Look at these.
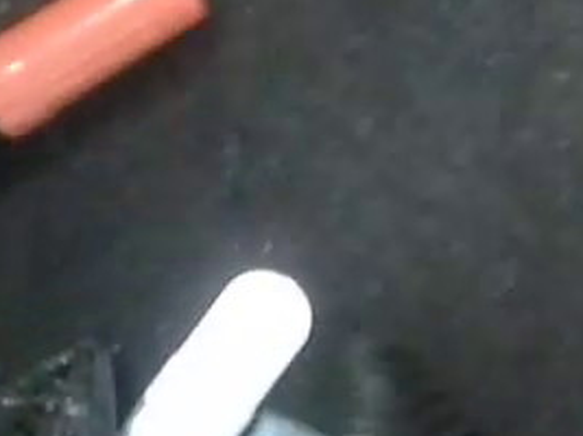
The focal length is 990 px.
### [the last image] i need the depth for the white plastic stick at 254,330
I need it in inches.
4.7 in

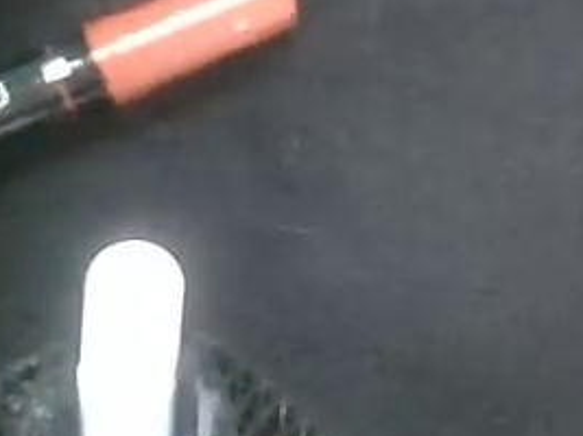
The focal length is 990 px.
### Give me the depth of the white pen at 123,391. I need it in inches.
4.8 in

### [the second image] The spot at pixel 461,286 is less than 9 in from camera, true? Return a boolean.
true

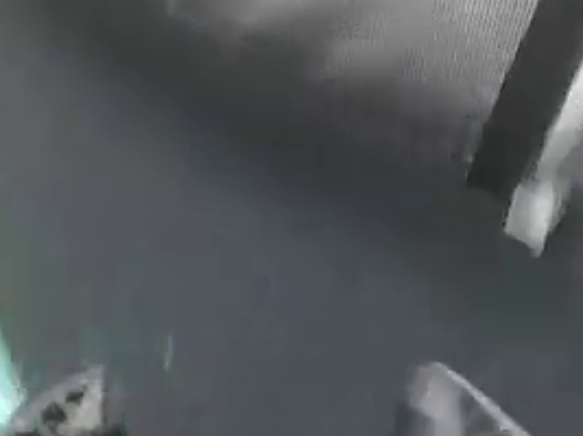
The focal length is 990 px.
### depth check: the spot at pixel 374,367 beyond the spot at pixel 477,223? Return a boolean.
false

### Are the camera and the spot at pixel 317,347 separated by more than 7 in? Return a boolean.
true

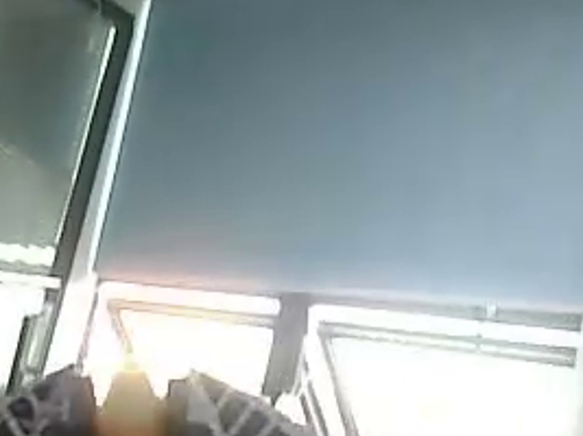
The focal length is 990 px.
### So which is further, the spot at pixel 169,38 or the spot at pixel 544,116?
the spot at pixel 169,38

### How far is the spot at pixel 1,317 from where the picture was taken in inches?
140.3 in

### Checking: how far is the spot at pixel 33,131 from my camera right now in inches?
145.9 in

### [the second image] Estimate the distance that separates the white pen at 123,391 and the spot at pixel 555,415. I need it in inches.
2.6 in

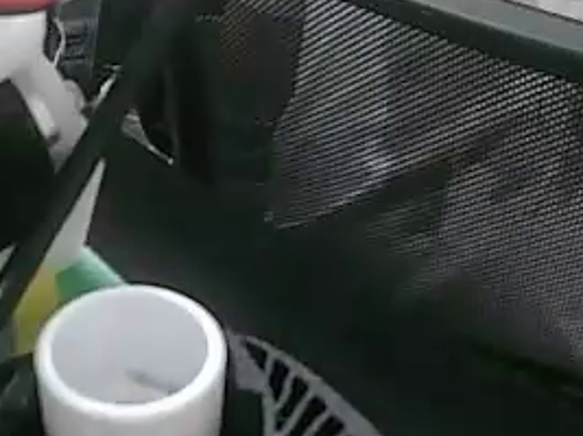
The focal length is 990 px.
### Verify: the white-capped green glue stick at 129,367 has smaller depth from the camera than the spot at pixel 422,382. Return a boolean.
true

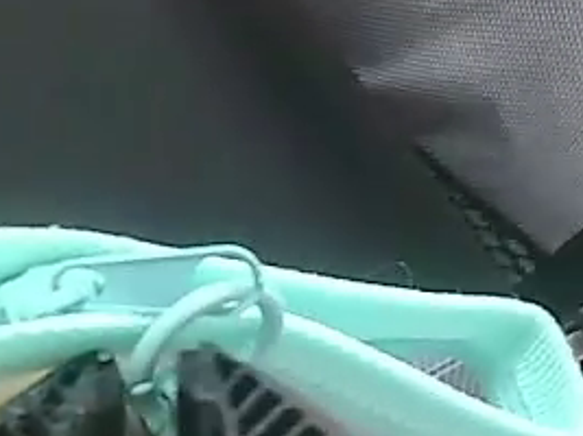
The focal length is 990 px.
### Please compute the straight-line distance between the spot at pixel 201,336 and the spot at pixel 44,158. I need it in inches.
12.5 in

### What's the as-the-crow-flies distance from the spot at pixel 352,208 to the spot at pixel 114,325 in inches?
15.5 in

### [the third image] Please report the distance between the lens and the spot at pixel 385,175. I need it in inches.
20.0 in

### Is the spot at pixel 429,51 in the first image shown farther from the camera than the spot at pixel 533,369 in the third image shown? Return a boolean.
false

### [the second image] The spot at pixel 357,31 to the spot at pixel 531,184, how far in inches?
1.3 in

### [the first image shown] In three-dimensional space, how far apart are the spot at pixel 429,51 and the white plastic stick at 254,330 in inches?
1.5 in

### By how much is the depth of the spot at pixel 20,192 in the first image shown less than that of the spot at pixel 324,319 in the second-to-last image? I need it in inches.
16.4 in

